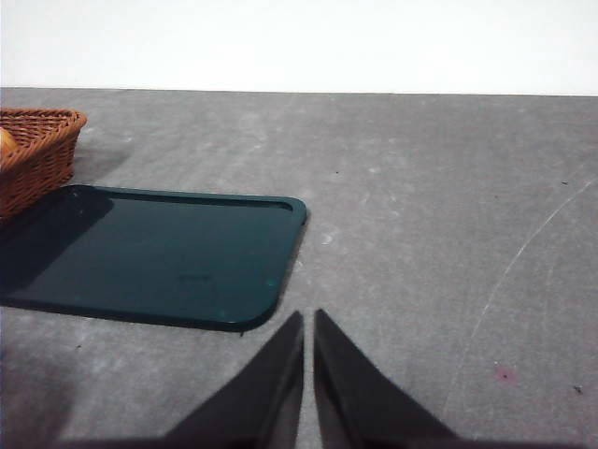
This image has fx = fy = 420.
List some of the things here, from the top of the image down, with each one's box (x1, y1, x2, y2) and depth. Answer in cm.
- brown wicker basket: [0, 109, 87, 222], 41.8 cm
- orange fruit: [0, 127, 18, 157], 40.4 cm
- dark green tray: [0, 185, 306, 331], 33.2 cm

